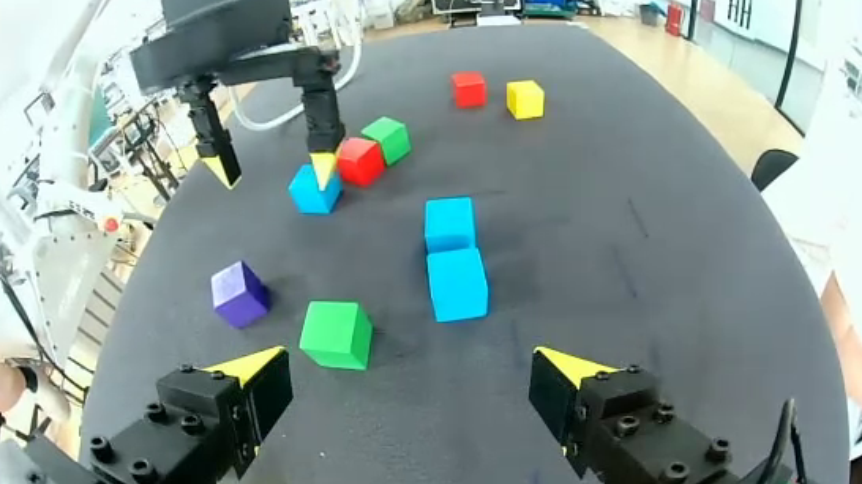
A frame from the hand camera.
Q: If the purple cube at (242, 301) were shoved straight away from the green cube at (386, 130), which way would it slide in the camera's view, right or left?
A: left
Q: To fix the centring error on the purple cube at (242, 301), should the camera be rotated left or right?
A: left
Q: To make 'the purple cube at (242, 301) is ___ the camera than the green cube at (386, 130)' true, which would you put in the blank, farther from or closer to?
A: closer to
Q: If the camera were pointing due north, would the yellow cube at (526, 98) be east or west of the green cube at (386, 130)?
A: east
Q: Scanning the photo bottom row first and moving up, which gets encountered later, the purple cube at (242, 301) or the green cube at (386, 130)?
A: the green cube
